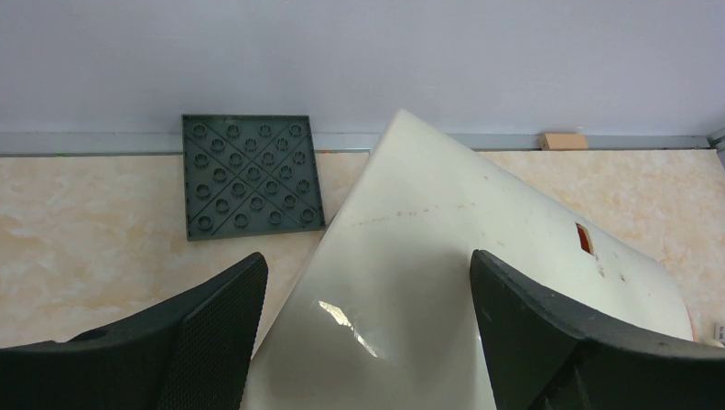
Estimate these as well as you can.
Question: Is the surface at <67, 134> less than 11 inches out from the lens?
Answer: no

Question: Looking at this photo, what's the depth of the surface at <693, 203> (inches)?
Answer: 23.6 inches

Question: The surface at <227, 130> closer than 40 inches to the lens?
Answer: yes

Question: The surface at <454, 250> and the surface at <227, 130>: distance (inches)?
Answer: 12.5 inches

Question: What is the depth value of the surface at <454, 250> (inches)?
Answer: 5.8 inches

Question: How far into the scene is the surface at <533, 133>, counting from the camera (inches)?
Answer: 22.0 inches

